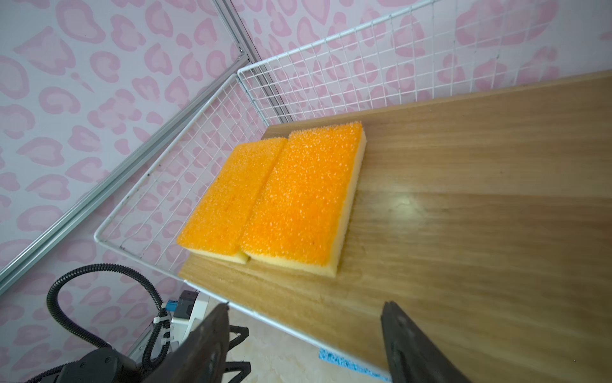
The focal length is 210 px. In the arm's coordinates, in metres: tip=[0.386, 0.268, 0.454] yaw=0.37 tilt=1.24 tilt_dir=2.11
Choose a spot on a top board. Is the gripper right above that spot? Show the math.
Top board: pixel (480, 149)
Spot straight below the gripper: (327, 330)
Offset right in the picture ≈ 0.113 m
Offset up in the picture ≈ 0.087 m
Picture right, in the arm's axes = (cos(yaw), sin(yaw)) = (cos(0.37), sin(0.37)) = (0.932, 0.362)
Picture up, in the arm's axes = (-sin(yaw), cos(yaw)) = (-0.362, 0.932)
Move = offset right × picture right + offset up × picture up = 0.113 × (0.932, 0.362) + 0.087 × (-0.362, 0.932) = (0.074, 0.122) m
New position = tip + move = (0.386, 0.268) + (0.074, 0.122) = (0.460, 0.390) m
Length of the move = √(0.074² + 0.122²) = 0.143 m
Lined up (within 0.02 m)? 0.143 ≥ 0.02, so no
